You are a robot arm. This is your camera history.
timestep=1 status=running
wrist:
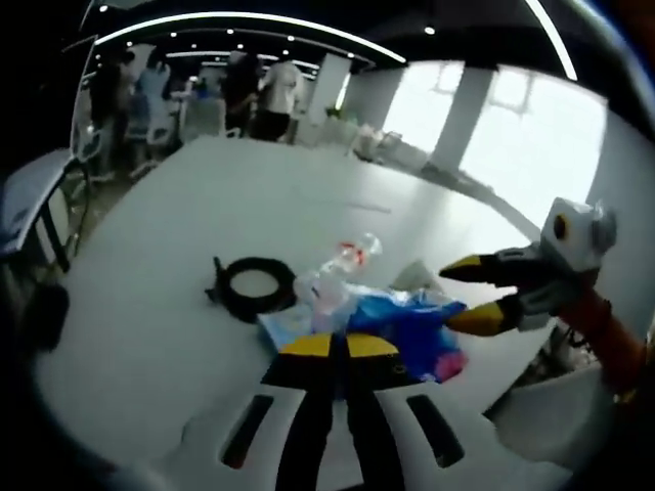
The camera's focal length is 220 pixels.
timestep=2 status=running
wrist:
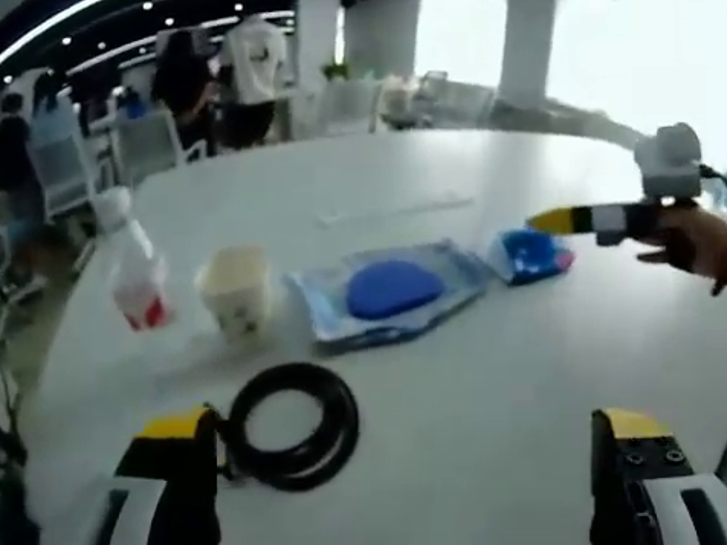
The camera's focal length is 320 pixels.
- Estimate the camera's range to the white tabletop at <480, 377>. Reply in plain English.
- Roughly 26.1 centimeters from the viewpoint.
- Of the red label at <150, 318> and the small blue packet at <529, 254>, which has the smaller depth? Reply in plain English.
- Closer: the red label
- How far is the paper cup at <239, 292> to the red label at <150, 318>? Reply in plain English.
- About 8.4 centimeters.
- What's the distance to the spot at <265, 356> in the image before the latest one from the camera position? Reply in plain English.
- 19.9 centimeters from the camera.
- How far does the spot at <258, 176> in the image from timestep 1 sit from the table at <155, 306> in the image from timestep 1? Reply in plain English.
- About 47.2 centimeters, straight-line.
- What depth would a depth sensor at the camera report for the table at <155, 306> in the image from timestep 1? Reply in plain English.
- 18.5 centimeters.
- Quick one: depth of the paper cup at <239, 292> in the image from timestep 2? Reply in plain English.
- I'd estimate 24.6 centimeters.
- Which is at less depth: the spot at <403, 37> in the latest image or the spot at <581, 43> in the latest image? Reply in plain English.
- Looks like the spot at <581, 43> in the latest image.
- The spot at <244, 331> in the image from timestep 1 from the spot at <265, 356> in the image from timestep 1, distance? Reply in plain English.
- Roughly 3.8 centimeters in a straight line.
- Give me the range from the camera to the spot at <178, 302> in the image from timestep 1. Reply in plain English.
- Maybe 20.7 centimeters.
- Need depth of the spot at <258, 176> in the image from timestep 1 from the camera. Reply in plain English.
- The depth is 57.7 centimeters.
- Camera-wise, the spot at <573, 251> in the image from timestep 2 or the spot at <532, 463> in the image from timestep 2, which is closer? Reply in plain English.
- The spot at <532, 463> in the image from timestep 2 is closer to the camera.
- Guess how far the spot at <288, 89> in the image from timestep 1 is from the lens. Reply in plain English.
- Close to 203.6 centimeters.
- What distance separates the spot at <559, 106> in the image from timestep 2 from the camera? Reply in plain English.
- Approximately 205.6 centimeters.
